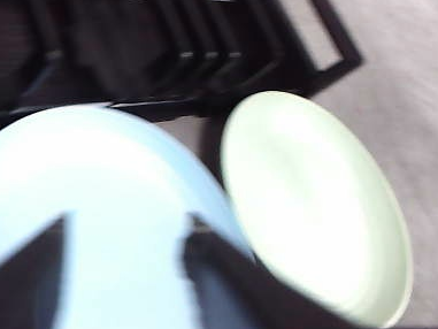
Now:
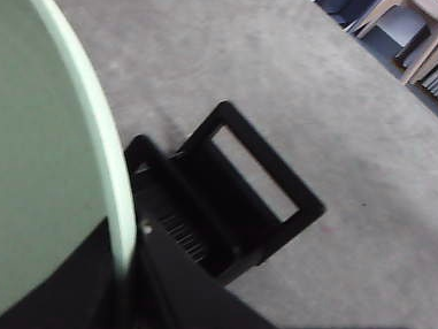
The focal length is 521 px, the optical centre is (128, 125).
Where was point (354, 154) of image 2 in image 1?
[405, 69]
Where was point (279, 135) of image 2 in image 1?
hidden
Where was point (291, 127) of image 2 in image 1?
[353, 27]
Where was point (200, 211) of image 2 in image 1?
[259, 19]
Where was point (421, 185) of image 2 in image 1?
out of view
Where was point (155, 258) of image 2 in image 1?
on the gripper
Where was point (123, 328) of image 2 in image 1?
on the gripper
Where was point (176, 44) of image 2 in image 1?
out of view
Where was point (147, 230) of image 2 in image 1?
on the gripper
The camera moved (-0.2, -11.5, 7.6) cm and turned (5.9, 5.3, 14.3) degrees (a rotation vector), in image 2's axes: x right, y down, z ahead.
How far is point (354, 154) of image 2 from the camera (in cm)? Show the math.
Match in image 1: (405, 69)
Lens distortion: small
Corrected for the turn = (405, 69) rotated by (-5.9, -5.3, -14.3) degrees = (329, 66)
Parallax in y = 66 − 154 = -88 px
Pixels from centre = 66 − 125 = -59 px
Depth = (focal length × move down − pixels from centre × move ahead) / parallax = (521 × (-11.5) − (-59) × 7.6) / (-88) = (-5991.5 − (-448.4)) / (-88) = -5543.1 / (-88) = 63.0 cm
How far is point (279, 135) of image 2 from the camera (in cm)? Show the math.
Match in image 1: hidden, so can't triangulate
Depth by eye ≈ 59.4 cm
